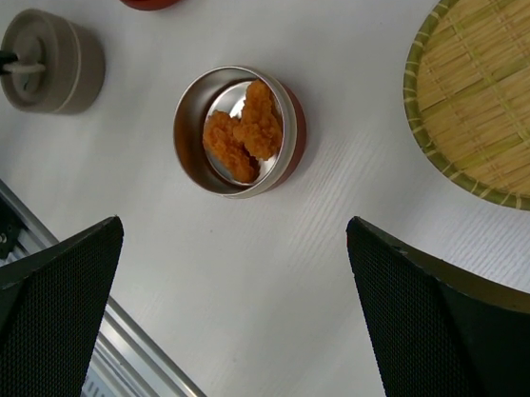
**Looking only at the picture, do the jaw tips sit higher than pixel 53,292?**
Yes

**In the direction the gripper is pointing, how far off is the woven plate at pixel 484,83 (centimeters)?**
14.1 cm

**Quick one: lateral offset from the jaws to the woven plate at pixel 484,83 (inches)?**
Right: 7.1 in

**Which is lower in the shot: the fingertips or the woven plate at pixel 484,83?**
The fingertips

